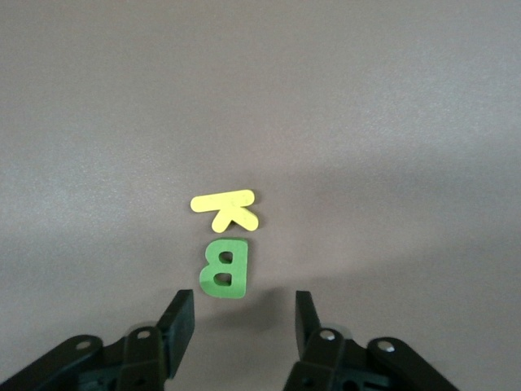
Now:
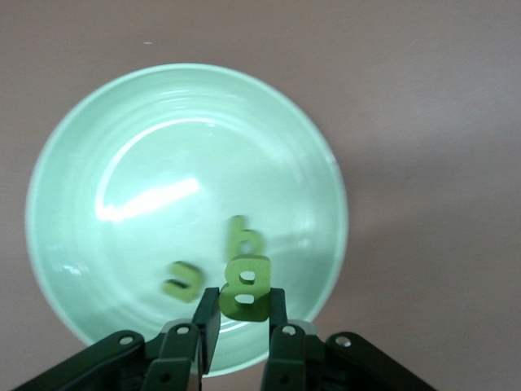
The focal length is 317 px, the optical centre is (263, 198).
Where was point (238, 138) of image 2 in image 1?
out of view
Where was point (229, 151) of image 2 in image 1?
out of view
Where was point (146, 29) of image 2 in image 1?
out of view
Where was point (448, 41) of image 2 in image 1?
[52, 11]
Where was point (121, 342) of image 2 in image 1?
on the gripper
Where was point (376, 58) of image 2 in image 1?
out of view
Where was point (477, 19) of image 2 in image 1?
out of view
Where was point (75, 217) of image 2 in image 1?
out of view
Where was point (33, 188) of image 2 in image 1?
out of view
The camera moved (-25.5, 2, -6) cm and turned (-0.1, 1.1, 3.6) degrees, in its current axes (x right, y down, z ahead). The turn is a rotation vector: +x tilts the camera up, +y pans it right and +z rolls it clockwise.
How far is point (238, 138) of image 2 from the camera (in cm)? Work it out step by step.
Match in image 1: out of view, so can't triangulate
Depth by eye ≈ 21.8 cm
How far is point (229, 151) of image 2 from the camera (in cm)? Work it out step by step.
Match in image 1: out of view, so can't triangulate
Depth by eye ≈ 21.8 cm
